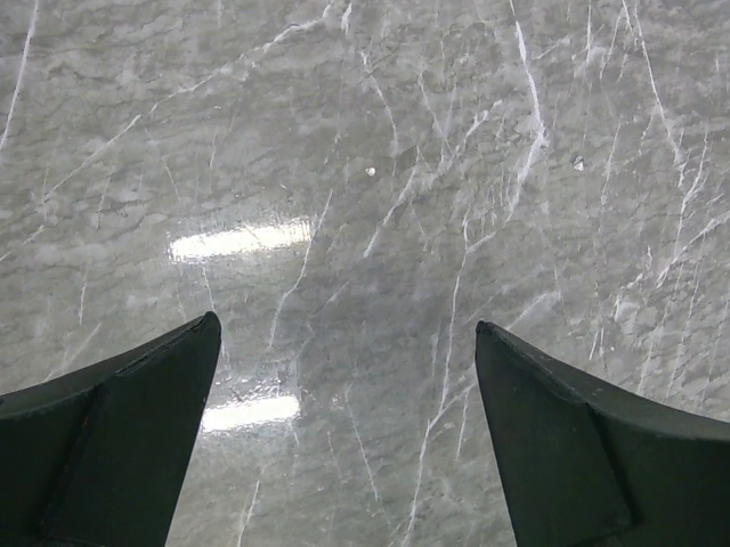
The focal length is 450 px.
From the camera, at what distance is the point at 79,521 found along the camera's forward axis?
0.256 feet

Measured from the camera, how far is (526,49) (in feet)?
1.19

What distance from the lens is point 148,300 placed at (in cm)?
33.3

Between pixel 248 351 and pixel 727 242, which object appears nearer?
pixel 248 351

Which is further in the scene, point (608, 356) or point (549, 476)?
point (608, 356)

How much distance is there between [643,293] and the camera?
385 mm

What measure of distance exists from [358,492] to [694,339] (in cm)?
32.3

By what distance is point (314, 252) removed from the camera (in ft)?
1.14

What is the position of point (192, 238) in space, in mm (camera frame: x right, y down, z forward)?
(-129, -28, 335)

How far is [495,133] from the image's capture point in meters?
0.36

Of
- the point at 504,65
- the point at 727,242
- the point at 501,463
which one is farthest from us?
the point at 727,242

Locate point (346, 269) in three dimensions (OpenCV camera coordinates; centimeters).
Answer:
(-1.3, -0.5, 35.1)

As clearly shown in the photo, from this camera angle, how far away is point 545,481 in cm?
9.1

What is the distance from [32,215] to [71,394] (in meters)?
0.31

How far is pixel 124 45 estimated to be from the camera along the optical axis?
32.4cm

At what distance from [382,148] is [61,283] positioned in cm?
26.1

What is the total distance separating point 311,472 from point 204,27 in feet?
1.15

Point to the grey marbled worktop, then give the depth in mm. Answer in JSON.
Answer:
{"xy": [365, 137], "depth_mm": 349}
